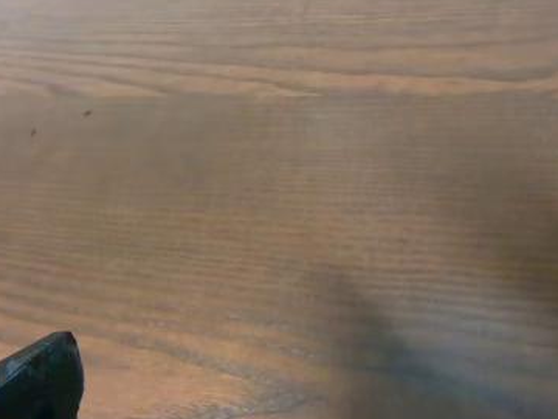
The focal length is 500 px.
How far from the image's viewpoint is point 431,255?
0.235 metres

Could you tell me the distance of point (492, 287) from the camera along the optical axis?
0.219 m

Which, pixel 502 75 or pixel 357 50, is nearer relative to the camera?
pixel 502 75

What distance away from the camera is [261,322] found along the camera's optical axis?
0.236 meters

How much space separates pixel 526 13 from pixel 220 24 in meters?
0.223

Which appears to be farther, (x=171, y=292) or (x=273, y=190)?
(x=273, y=190)

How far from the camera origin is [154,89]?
35.6 cm

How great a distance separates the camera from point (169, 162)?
1.016 feet

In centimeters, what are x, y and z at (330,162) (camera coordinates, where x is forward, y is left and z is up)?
(28.2, -3.0, 2.7)

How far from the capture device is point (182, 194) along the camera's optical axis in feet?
0.959

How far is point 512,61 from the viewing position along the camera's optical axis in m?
0.299

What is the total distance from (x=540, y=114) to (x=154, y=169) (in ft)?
0.745

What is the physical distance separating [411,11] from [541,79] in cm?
11.1

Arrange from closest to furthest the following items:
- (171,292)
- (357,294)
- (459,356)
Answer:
(459,356)
(357,294)
(171,292)

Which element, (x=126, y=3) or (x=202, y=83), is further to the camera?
(x=126, y=3)

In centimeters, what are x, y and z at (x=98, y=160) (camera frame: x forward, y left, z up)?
(32.4, 11.2, 3.1)

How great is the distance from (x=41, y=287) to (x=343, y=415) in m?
0.171

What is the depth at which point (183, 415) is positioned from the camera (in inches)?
8.62

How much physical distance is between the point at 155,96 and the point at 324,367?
223mm

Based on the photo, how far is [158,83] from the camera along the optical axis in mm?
359

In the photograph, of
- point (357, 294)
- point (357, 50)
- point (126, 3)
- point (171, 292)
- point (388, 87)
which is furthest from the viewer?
point (126, 3)

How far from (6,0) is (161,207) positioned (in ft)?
1.096

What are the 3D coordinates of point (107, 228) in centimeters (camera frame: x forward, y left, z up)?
(28.9, 9.4, -1.0)
